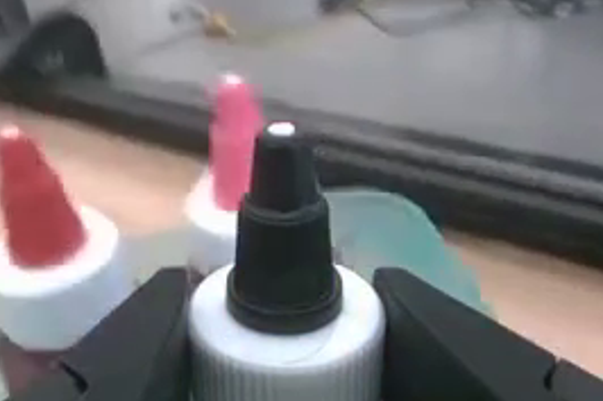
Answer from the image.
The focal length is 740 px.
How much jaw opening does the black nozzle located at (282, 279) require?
That'd be about 1.1 cm.
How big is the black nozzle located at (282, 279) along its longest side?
Somewhere around 2.6 cm.
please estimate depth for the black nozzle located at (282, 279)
8.9 cm.
